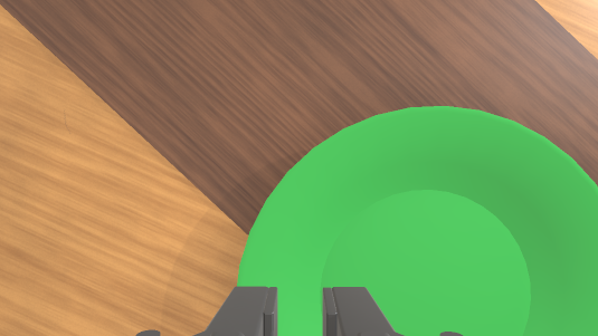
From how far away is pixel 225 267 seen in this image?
0.850ft

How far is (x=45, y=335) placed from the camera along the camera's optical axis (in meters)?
0.259

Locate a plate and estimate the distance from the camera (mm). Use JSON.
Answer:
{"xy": [448, 239], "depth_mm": 254}

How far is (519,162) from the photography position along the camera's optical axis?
240 mm

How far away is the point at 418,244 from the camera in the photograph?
25.3 cm

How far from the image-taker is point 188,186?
0.258 m

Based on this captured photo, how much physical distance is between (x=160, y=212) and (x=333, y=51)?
13.0cm

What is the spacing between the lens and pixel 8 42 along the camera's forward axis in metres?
0.255

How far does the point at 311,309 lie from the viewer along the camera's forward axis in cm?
25.2

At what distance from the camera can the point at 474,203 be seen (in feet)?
0.831

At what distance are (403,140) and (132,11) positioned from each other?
16.2 cm

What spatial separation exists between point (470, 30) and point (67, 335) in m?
0.278

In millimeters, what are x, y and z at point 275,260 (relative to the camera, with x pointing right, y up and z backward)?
(-12, -47, -240)

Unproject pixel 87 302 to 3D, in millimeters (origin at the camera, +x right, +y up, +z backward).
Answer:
(-116, -74, -259)

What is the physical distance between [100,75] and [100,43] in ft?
0.056
